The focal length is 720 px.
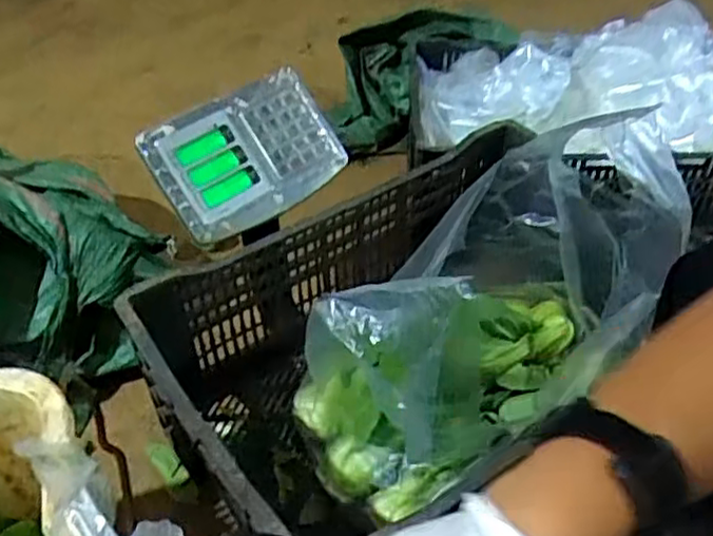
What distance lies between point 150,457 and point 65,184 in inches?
18.34

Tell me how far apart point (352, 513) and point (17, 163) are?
0.916 m

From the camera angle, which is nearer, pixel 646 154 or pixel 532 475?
pixel 532 475

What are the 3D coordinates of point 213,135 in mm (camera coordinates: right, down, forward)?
(-176, -163, 881)

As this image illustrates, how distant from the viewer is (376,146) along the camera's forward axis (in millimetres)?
1480

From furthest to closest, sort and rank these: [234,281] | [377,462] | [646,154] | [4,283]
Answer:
[4,283], [234,281], [377,462], [646,154]

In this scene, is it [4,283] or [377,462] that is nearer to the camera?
[377,462]

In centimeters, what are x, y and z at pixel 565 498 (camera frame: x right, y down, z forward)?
(8.8, 9.7, 30.2)

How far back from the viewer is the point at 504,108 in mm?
1330

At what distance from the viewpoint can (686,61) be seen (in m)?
1.307

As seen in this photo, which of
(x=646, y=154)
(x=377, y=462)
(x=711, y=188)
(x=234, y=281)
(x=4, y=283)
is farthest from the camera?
(x=711, y=188)

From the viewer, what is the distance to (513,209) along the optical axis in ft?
2.647

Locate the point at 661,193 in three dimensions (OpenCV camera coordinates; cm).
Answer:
(26.7, -6.5, 62.6)

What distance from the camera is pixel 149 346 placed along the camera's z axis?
2.405 feet

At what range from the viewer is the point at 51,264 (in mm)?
1008

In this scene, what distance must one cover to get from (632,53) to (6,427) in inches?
48.57

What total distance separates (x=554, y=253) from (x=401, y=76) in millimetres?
785

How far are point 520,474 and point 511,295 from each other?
614mm

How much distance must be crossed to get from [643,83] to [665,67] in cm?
4.5

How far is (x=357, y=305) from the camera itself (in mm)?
626

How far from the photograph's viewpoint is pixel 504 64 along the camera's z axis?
1.367 metres

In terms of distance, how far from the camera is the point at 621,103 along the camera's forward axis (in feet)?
4.374

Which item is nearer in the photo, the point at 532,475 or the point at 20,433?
the point at 532,475
